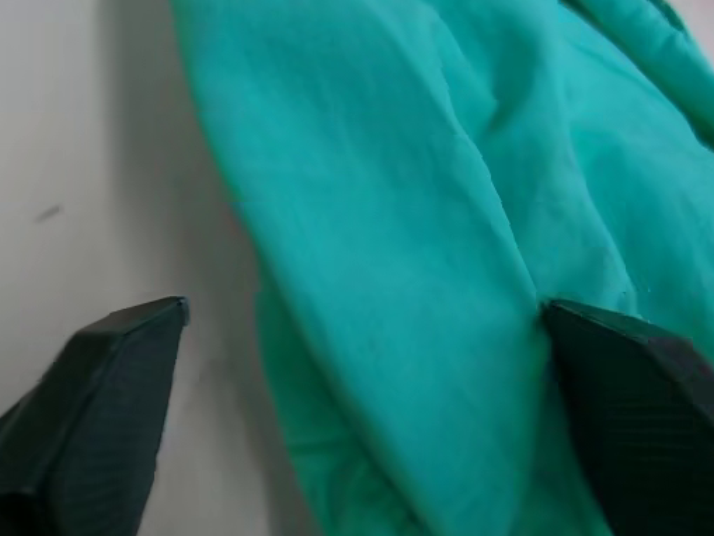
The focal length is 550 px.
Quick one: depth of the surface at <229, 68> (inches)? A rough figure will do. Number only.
4

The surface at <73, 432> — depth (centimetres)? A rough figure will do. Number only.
6

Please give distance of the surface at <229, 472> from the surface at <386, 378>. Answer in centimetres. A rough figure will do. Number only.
3

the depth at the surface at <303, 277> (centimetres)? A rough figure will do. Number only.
9

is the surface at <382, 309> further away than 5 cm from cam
yes

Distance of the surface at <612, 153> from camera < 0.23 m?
yes

